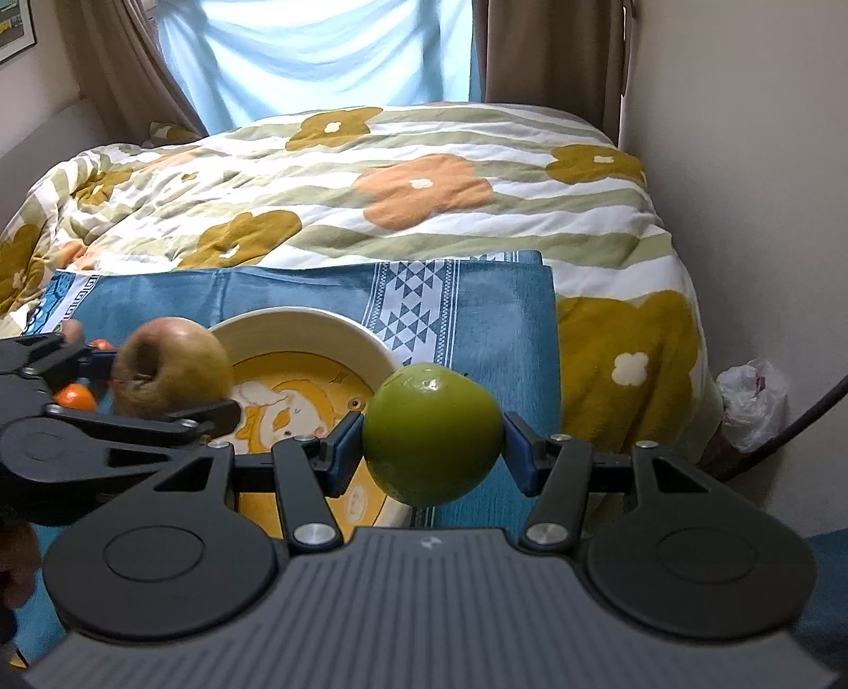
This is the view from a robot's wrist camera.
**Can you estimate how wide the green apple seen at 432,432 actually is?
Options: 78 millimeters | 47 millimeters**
47 millimeters

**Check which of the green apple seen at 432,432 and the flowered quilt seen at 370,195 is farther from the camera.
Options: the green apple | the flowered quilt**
the flowered quilt

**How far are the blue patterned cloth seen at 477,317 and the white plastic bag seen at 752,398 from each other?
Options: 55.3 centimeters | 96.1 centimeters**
55.3 centimeters

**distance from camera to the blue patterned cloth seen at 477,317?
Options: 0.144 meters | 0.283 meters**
0.283 meters

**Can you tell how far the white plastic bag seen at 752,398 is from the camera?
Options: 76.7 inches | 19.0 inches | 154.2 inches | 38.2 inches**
19.0 inches

